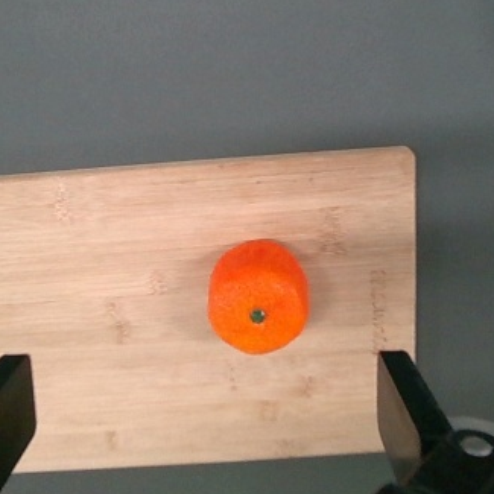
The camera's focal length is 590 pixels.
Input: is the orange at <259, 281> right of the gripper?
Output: Yes.
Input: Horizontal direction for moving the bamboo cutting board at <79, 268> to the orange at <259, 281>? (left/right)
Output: Right.
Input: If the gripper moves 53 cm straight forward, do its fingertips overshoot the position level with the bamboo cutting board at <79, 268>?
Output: Yes.
